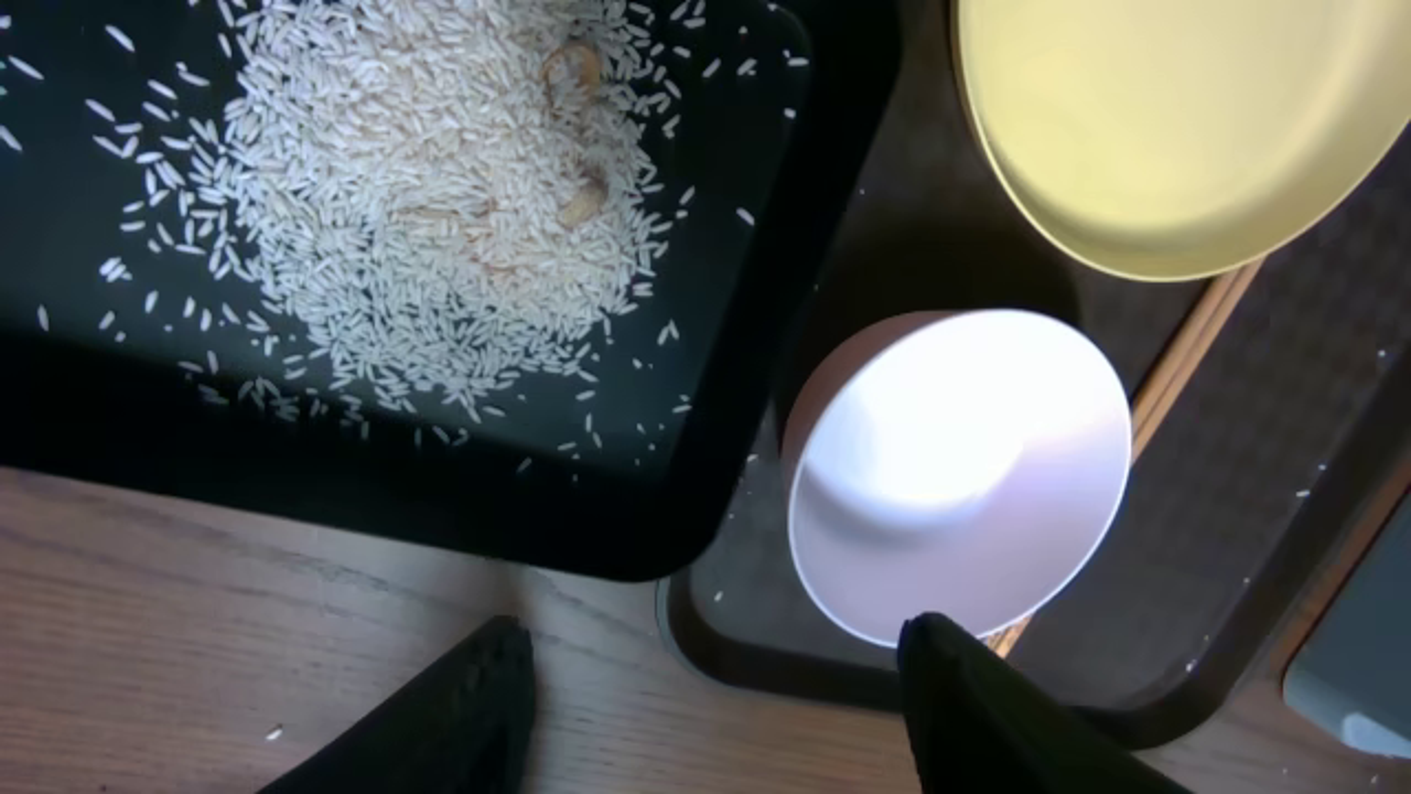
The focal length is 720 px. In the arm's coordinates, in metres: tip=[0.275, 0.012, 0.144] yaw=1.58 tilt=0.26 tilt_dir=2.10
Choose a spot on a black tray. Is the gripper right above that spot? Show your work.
Black tray: pixel (609, 514)
Where the gripper would land: (603, 355)
Error right in the image ~ -0.001 m
Error up in the image ~ -0.055 m
Image right, in the arm's axes = (cos(yaw), sin(yaw)) = (cos(1.58), sin(1.58)) = (-0.009, 1.000)
Image up, in the arm's axes = (-sin(yaw), cos(yaw)) = (-1.000, -0.009)
Move = error right * image right + error up * image up = -0.001 * (-0.009, 1.000) + (-0.055) * (-1.000, -0.009) = (0.055, -0.001) m
Goal = tip + move = (0.275, 0.012) + (0.055, -0.001) = (0.330, 0.011) m
Length of the move = sqrt(0.055**2 + (-0.001)**2) = 0.055 m
Lined up (within 0.02 m)? 0.055 >= 0.02, so no
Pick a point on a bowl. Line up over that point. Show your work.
Bowl: pixel (957, 453)
Where the gripper would land: (603, 355)
Error right in the image ~ 0.133 m
Error up in the image ~ -0.044 m
Image right, in the arm's axes = (cos(yaw), sin(yaw)) = (cos(1.58), sin(1.58)) = (-0.009, 1.000)
Image up, in the arm's axes = (-sin(yaw), cos(yaw)) = (-1.000, -0.009)
Move = error right * image right + error up * image up = 0.133 * (-0.009, 1.000) + (-0.044) * (-1.000, -0.009) = (0.043, 0.133) m
Goal = tip + move = (0.275, 0.012) + (0.043, 0.133) = (0.318, 0.145) m
Length of the move = sqrt(0.043**2 + 0.133**2) = 0.140 m
Already lined up (within 0.02 m)? 0.140 >= 0.02, so no
